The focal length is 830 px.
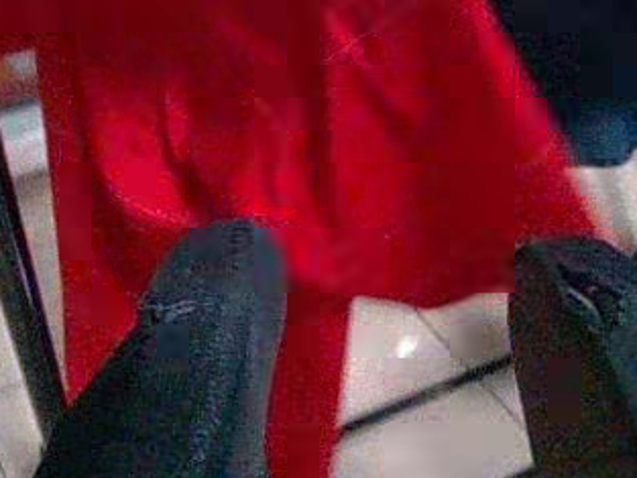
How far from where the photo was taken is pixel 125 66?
360 mm

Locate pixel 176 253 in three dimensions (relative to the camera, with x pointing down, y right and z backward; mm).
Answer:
(1, -15, -85)

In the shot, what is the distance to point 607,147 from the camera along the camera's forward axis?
60.8 centimetres

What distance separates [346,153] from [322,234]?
4.4 cm

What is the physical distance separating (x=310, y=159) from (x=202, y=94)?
5.6 centimetres

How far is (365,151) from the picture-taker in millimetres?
349

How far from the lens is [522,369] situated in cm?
9.3

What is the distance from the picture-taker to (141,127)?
37.5cm

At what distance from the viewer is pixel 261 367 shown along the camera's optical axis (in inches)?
3.04

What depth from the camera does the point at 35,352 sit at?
1.744ft

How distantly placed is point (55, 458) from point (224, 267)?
25 millimetres

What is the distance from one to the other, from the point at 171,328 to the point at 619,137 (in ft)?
1.914

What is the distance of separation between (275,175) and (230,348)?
30.2 centimetres

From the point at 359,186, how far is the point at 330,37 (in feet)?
0.222

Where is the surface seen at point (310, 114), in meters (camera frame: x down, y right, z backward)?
(-0.052, -0.004, -0.348)

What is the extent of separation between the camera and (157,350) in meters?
0.071

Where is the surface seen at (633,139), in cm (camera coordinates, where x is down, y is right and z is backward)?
(-7.3, 22.9, -60.1)

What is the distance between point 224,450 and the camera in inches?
2.54
